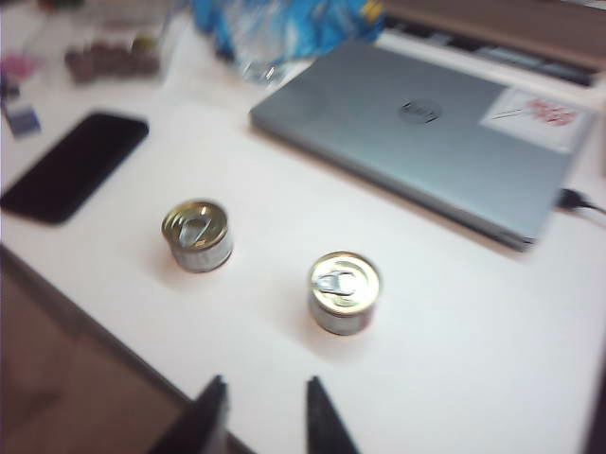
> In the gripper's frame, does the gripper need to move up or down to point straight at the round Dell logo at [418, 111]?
down
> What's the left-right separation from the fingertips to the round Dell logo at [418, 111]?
right 12.4 cm
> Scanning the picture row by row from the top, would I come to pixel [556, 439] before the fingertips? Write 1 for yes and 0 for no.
0
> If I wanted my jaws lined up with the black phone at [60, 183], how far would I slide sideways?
left 24.8 cm
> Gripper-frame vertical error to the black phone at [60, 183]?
down 11.0 cm
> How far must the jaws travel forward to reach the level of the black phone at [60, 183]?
about 32.6 cm
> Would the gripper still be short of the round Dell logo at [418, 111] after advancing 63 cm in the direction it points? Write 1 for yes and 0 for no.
0
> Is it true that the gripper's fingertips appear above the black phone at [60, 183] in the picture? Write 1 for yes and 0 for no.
0
